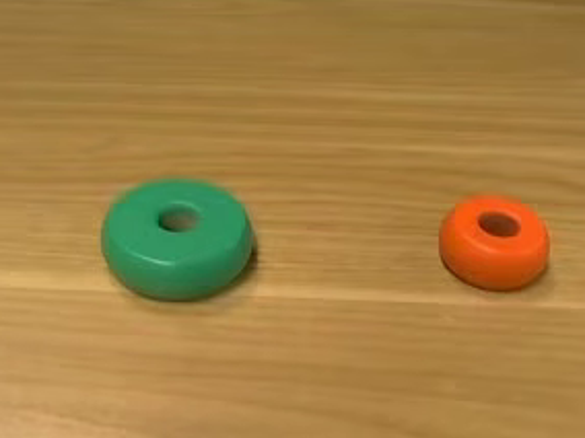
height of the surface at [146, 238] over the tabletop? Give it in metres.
0.019m
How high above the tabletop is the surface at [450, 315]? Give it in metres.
0.000m
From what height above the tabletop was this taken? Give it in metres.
0.212m
